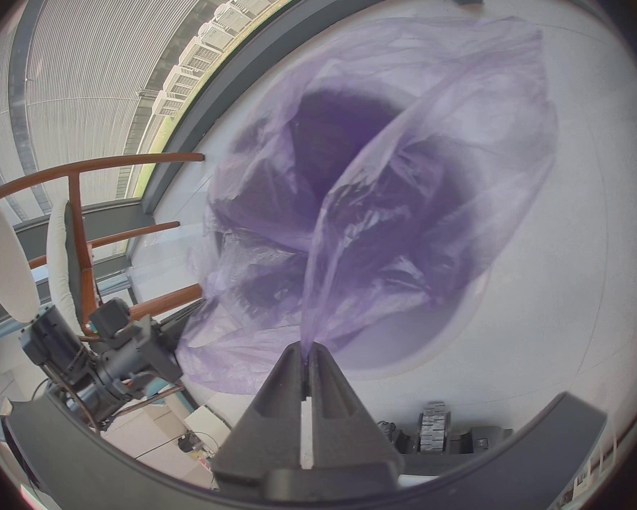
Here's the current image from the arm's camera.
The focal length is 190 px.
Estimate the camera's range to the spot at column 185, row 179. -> 56.8 cm
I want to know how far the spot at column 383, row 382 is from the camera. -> 41.5 cm
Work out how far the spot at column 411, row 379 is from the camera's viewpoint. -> 37.6 cm
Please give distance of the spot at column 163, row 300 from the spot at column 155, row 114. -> 54.9 cm
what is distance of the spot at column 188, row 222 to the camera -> 62.4 cm
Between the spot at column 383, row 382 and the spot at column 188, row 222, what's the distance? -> 83.8 cm
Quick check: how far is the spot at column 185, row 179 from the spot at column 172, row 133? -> 17.3 cm
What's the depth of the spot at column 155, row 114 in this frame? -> 34.6 cm
